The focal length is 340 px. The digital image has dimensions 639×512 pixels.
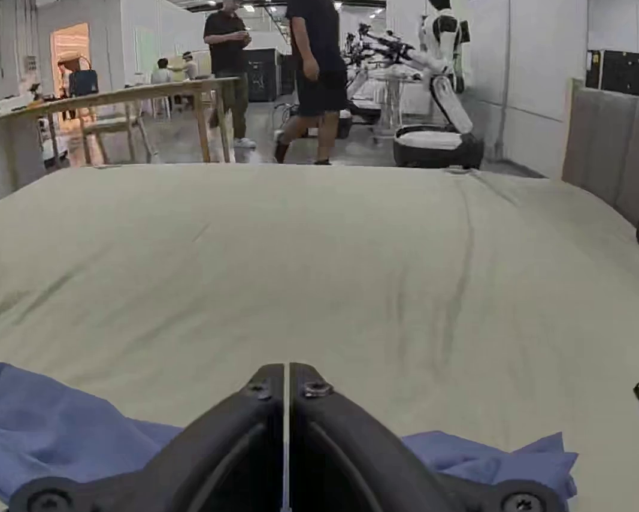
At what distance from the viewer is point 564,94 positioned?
6.712 feet

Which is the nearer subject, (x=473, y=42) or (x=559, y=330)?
(x=559, y=330)

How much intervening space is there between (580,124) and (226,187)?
1184 millimetres

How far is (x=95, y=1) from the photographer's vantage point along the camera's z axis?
4487 millimetres

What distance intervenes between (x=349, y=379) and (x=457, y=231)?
439 millimetres

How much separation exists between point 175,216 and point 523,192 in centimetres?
96.1

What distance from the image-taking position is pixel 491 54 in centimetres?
282.0

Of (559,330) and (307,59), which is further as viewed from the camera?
(307,59)

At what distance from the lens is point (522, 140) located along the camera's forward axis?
2.687 metres

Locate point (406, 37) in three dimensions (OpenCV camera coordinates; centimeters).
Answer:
(154.4, -359.8, 480.8)

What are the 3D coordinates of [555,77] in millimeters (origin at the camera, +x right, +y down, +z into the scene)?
(1972, -1375, 2093)

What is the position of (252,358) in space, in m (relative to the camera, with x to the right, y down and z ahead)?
(-0.072, 0.115, 0.362)

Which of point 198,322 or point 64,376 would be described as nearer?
point 64,376

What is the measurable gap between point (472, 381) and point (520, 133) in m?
3.159

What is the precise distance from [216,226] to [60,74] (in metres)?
8.084

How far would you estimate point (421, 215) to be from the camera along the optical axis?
0.730 metres

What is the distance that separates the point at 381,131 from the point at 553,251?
148.70 inches

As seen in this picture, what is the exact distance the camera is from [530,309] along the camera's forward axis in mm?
442

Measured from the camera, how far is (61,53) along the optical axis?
4.985 meters

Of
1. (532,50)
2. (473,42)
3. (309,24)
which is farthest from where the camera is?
(473,42)

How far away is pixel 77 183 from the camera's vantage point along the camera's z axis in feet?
3.067

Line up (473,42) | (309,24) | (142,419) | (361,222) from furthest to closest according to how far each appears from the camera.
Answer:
(473,42), (309,24), (361,222), (142,419)

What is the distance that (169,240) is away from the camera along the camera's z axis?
1.955 ft
